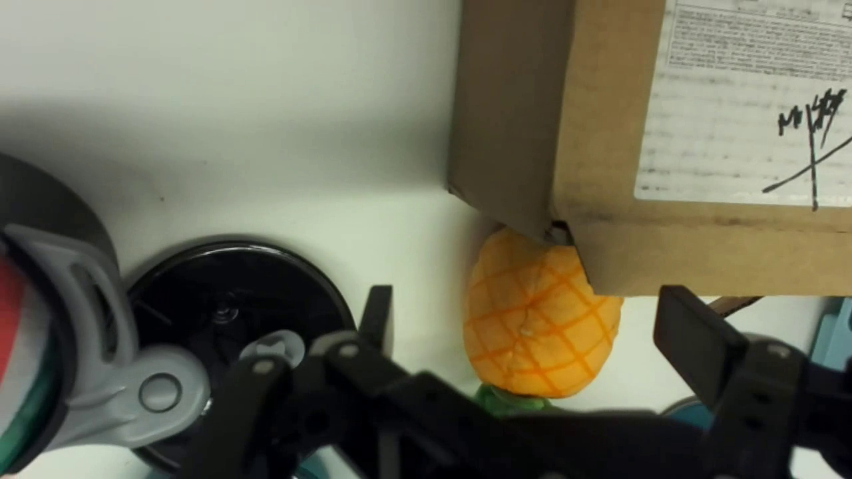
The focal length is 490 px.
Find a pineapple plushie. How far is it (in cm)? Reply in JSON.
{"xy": [539, 325], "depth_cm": 22.5}
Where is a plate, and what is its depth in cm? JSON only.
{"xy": [279, 293], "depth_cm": 24.2}
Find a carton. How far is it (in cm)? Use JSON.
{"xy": [612, 160], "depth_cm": 16.7}
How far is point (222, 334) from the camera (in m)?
0.236
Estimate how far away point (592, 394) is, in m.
0.355
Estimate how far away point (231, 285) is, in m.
0.236
